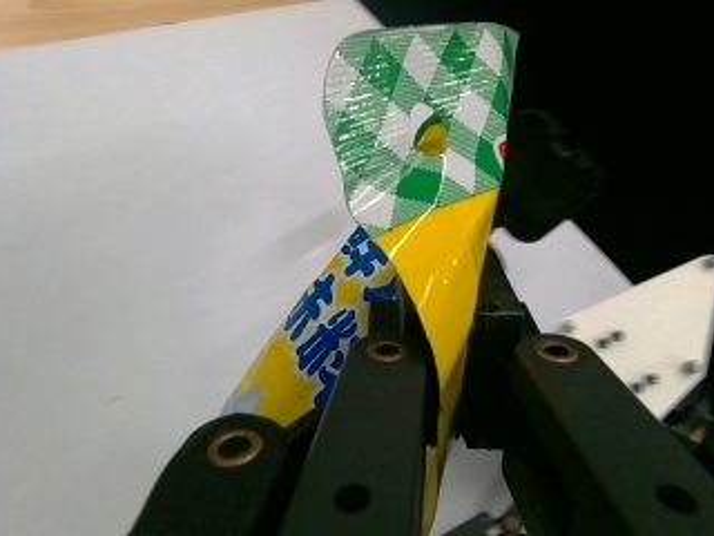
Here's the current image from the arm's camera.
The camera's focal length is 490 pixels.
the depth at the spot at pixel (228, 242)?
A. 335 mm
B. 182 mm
A. 335 mm
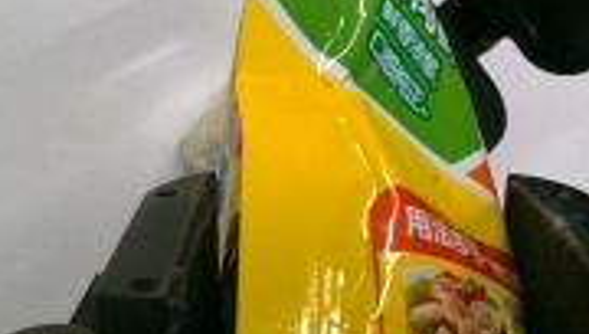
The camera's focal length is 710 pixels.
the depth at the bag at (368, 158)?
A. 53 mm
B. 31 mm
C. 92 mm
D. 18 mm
C. 92 mm
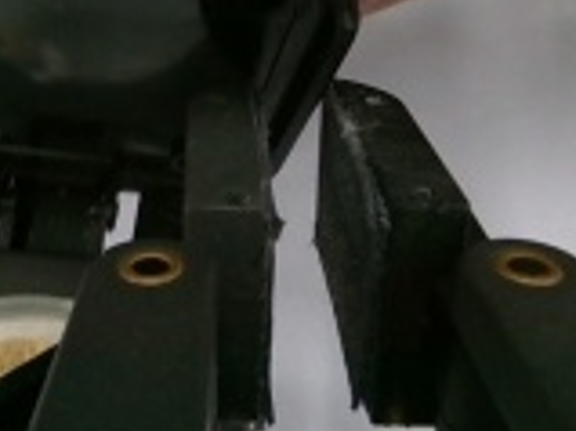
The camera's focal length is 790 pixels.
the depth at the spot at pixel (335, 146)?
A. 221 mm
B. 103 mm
B. 103 mm
